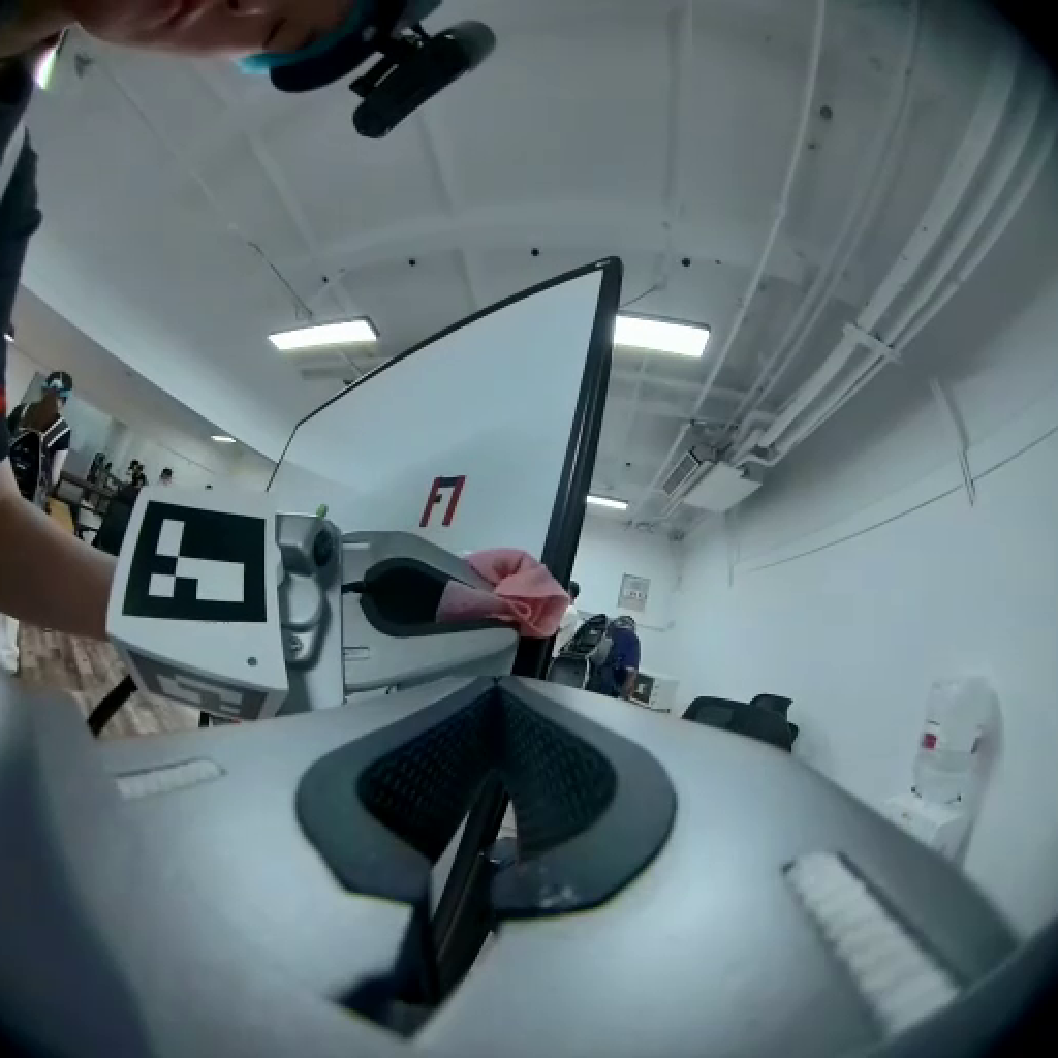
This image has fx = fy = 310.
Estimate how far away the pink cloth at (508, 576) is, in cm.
19.0
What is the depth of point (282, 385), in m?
4.196
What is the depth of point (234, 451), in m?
5.327
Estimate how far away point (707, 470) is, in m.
3.152
